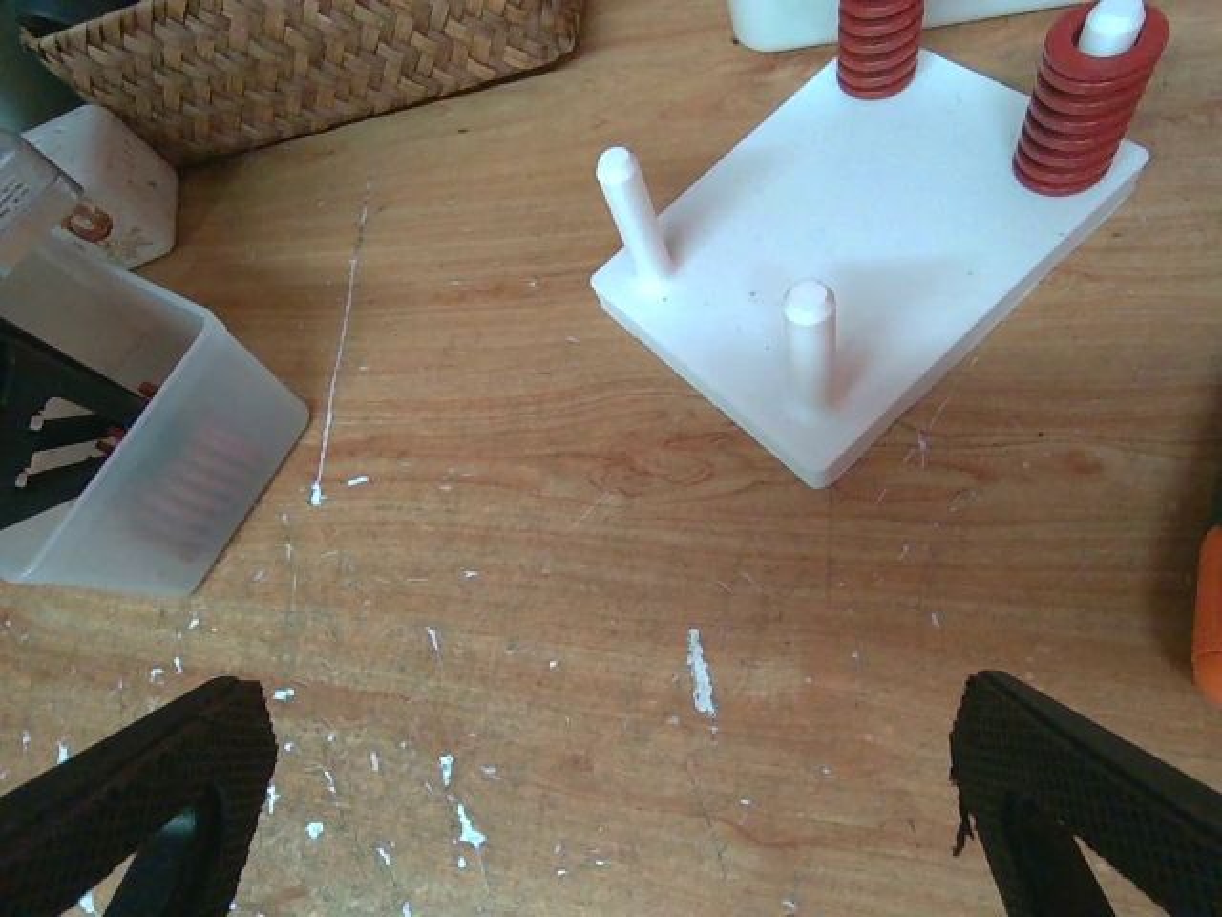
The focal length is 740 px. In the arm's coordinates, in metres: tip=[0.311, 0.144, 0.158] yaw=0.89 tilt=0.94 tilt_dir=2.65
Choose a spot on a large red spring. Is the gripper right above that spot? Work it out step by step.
Large red spring: at (1083, 100)
Spot straight below the gripper: (740, 765)
Gap right in the image ≈ 0.121 m
Gap up in the image ≈ 0.175 m
Image right, in the arm's axes = (cos(yaw), sin(yaw)) = (cos(0.89), sin(0.89)) = (0.629, 0.777)
Image up, in the arm's axes = (-sin(yaw), cos(yaw)) = (-0.777, 0.629)
Move = gap right × image right + gap up × image up = 0.121 × (0.629, 0.777) + 0.175 × (-0.777, 0.629) = (-0.060, 0.204) m
Goal = tip + move = (0.311, 0.144) + (-0.060, 0.204) = (0.251, 0.348) m
Length of the move = √((-0.060)² + 0.204²) = 0.213 m
Lined up (within 0.02 m)? 0.213 ≥ 0.02, so no
